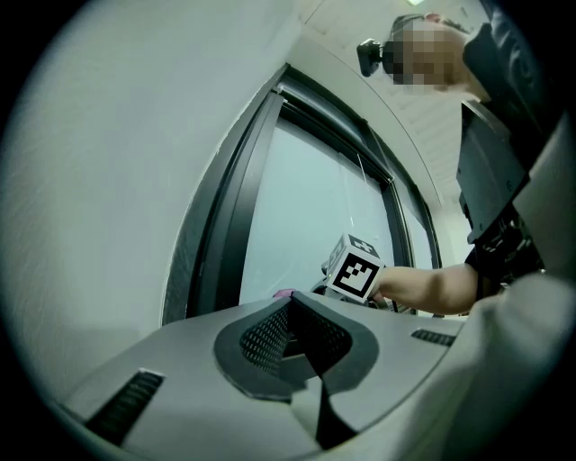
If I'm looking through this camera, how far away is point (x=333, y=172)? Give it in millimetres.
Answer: I'd estimate 544mm.
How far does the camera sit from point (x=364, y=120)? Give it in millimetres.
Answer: About 1137mm.
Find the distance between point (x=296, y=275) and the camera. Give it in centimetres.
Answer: Maybe 32cm.
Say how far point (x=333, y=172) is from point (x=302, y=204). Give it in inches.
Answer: Close to 11in.
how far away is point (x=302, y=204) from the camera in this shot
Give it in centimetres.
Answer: Estimated at 40cm.
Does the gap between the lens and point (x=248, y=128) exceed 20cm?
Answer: yes
